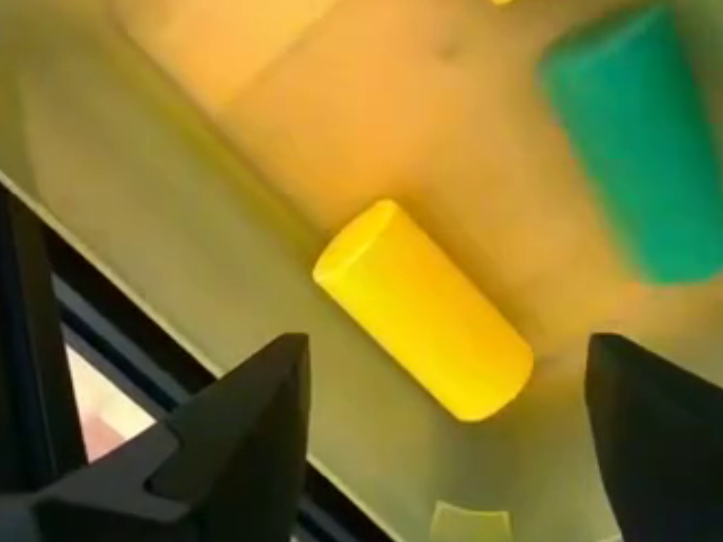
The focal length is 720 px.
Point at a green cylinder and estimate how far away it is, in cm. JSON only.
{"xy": [618, 80], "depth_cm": 15.4}
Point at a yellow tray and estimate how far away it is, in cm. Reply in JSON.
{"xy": [197, 38], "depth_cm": 19.1}
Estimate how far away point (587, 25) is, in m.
0.173
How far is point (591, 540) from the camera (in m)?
0.173
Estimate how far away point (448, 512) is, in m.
0.190
